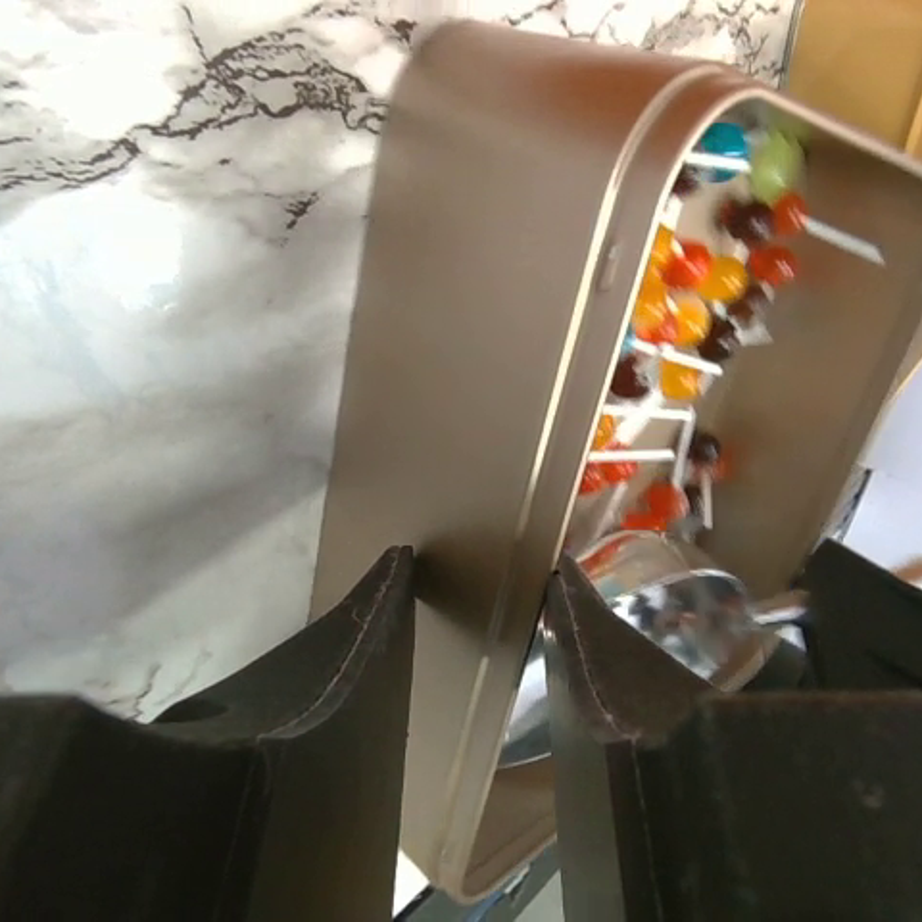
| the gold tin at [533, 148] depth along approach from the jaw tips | 0.026 m |
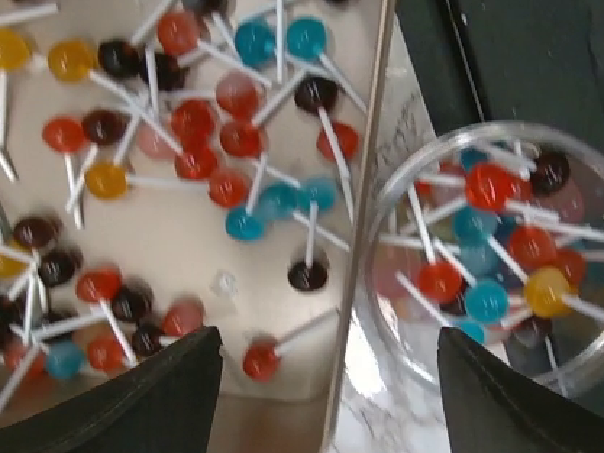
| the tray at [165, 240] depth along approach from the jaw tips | 0.071 m |
